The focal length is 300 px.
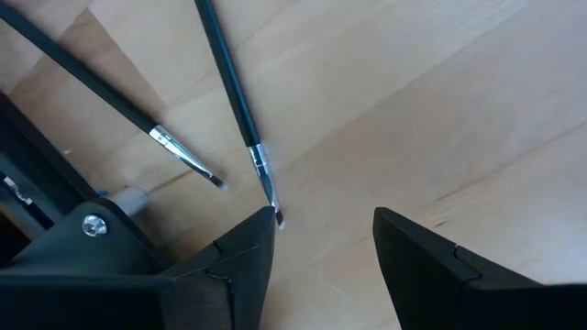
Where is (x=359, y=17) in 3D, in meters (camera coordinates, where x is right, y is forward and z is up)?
(0.022, 0.104, 0.053)

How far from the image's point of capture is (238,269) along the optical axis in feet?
0.207

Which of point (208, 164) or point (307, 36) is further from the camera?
point (208, 164)

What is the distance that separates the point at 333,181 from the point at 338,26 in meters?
0.059

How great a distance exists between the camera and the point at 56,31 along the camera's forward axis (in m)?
0.118

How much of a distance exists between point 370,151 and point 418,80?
3.2 centimetres

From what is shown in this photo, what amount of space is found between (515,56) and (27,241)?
0.235 m

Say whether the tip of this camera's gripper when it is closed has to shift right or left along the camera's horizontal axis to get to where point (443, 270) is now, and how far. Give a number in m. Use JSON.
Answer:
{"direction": "right", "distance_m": 0.022}

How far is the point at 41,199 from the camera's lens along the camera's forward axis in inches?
4.84

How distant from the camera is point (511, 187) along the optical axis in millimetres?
117

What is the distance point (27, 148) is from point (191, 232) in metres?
0.078

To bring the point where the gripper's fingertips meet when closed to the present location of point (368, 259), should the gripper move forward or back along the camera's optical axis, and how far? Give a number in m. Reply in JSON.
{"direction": "forward", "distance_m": 0.026}

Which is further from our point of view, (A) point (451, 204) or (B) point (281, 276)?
(B) point (281, 276)

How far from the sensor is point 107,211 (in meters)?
0.116

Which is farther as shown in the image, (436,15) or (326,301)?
(326,301)

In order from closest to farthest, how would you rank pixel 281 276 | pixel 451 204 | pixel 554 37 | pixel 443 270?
pixel 443 270, pixel 554 37, pixel 451 204, pixel 281 276

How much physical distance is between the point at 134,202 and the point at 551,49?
0.567 feet

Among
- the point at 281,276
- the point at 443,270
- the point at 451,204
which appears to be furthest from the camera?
the point at 281,276

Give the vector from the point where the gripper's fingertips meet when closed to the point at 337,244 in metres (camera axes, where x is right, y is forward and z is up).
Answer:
(0.008, 0.025, -0.016)

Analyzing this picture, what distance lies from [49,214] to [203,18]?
103mm

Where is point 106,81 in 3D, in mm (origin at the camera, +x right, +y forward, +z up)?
(-79, 123, 36)

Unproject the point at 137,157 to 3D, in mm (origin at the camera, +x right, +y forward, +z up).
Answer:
(-71, 133, 5)

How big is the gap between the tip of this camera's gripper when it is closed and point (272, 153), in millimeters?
35

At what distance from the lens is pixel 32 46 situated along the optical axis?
0.121 meters

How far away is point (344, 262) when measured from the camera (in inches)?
5.42

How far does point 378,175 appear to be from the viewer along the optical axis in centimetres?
12.2

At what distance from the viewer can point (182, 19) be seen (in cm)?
11.1
